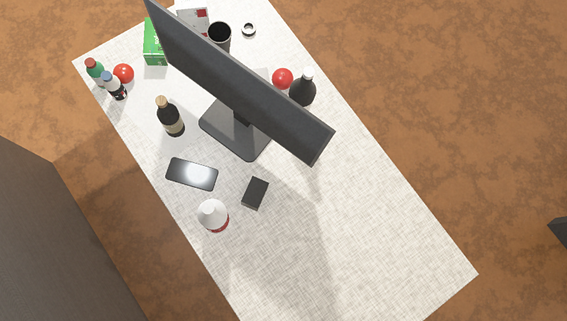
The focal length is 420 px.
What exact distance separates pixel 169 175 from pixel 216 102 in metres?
0.273

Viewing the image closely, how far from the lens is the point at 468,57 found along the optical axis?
7.070ft

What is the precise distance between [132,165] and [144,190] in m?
0.129

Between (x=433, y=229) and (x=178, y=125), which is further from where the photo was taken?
(x=433, y=229)

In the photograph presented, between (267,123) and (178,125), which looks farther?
(178,125)

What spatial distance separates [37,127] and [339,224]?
1.445 m

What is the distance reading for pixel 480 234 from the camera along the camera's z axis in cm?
193.8

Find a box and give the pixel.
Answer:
(193,13)

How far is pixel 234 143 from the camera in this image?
4.303 ft

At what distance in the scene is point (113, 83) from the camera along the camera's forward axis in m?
1.212

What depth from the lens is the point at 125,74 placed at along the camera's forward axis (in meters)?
1.290

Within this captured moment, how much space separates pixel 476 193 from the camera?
198.5cm

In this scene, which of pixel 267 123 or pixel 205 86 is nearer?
pixel 267 123

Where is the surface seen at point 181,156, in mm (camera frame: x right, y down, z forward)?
(-314, -11, 1298)

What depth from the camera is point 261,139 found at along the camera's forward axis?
1.322 metres

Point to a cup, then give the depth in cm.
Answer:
[220, 34], 135.4 cm

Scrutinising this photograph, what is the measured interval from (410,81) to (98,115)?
4.897 ft

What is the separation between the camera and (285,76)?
132.2cm

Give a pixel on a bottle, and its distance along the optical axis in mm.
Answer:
(169, 117), 1161 mm

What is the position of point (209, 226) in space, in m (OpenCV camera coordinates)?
(-0.187, 0.166, 1.064)

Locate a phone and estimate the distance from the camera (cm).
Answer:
(191,174), 127.9 cm
